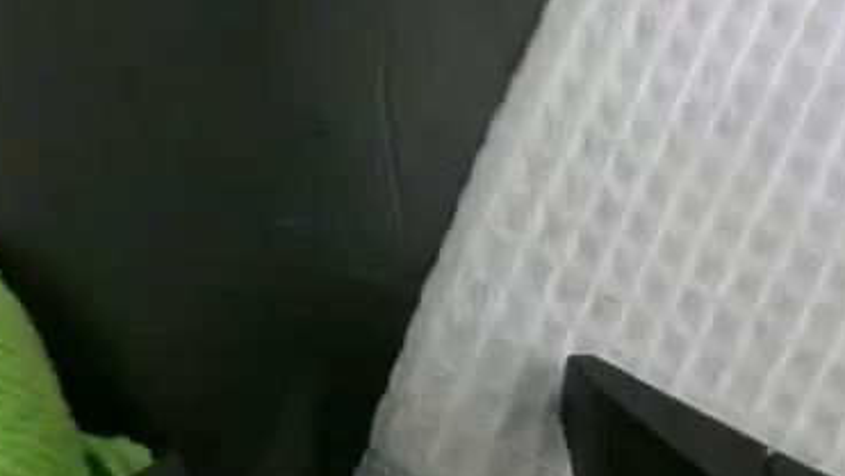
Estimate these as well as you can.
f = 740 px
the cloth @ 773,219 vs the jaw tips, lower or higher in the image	higher
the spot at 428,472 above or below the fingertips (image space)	below
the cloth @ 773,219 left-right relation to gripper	right
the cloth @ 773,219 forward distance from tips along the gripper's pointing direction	0.7 in
